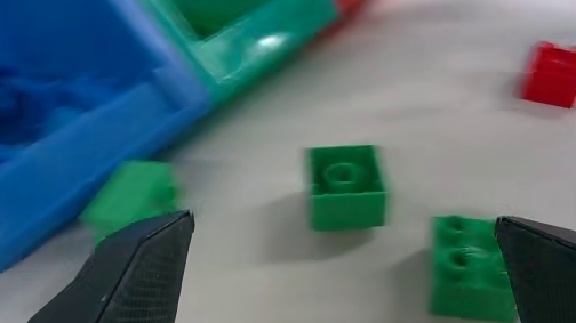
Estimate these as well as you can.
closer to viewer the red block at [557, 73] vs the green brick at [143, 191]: The green brick.
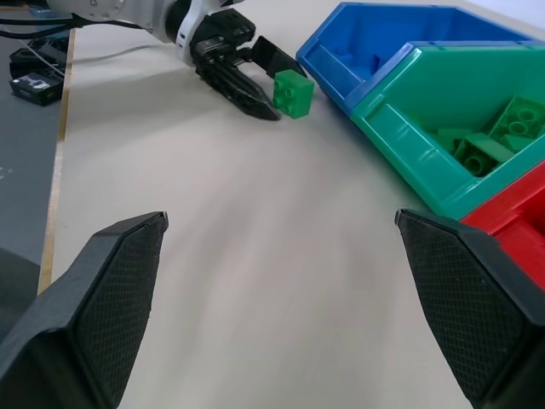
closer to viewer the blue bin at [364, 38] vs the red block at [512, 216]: The red block.
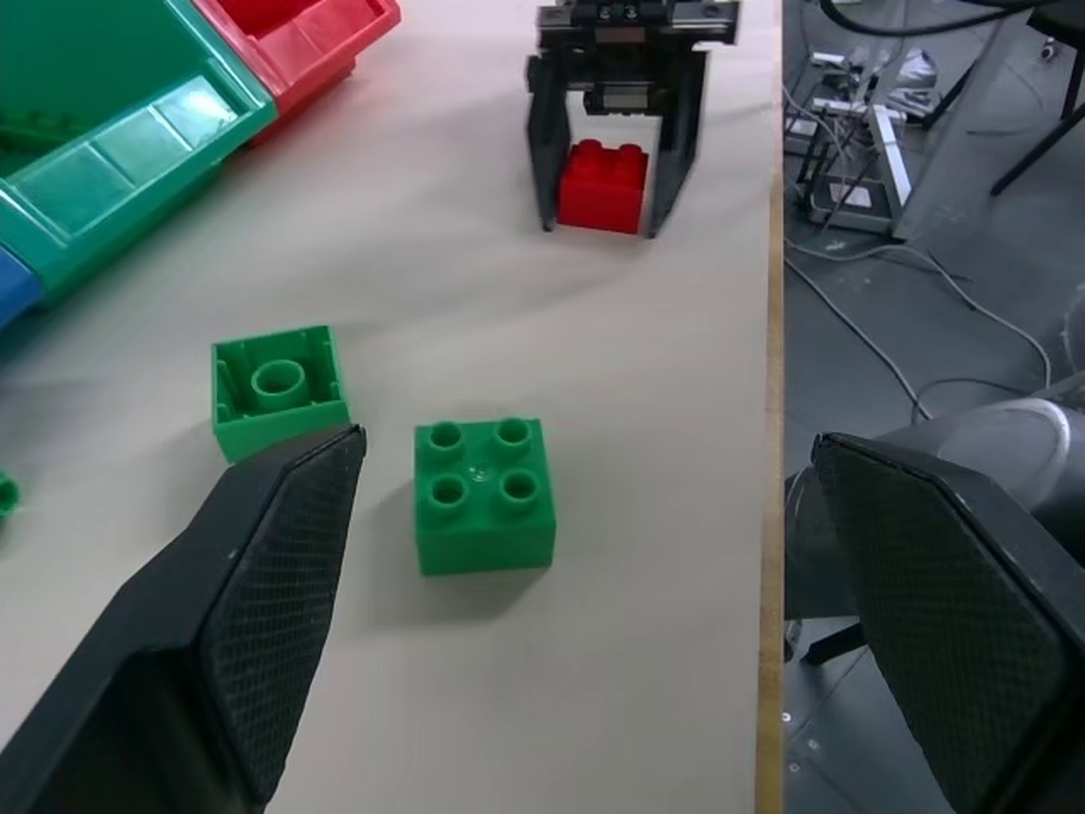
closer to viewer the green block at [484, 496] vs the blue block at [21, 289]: The green block.
